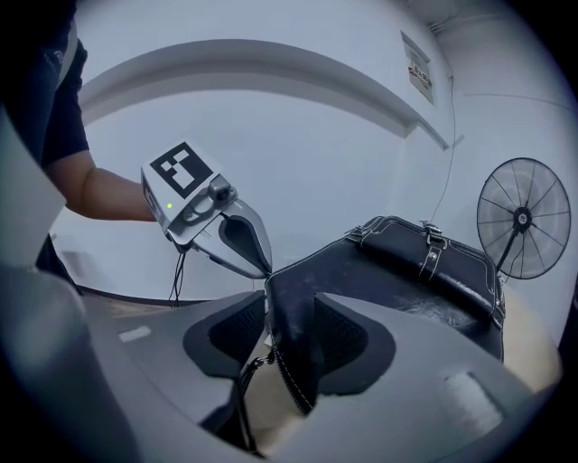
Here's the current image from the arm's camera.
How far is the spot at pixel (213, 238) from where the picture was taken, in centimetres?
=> Approx. 15.3 cm.
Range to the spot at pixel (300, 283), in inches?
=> Approx. 5.5 in.
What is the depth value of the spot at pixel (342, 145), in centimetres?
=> Approx. 65.8 cm.
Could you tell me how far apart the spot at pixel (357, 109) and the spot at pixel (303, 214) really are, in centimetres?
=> Approx. 70.0 cm.
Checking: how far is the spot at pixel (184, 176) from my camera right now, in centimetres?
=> Approx. 11.7 cm.
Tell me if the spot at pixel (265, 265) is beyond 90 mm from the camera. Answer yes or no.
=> Yes.
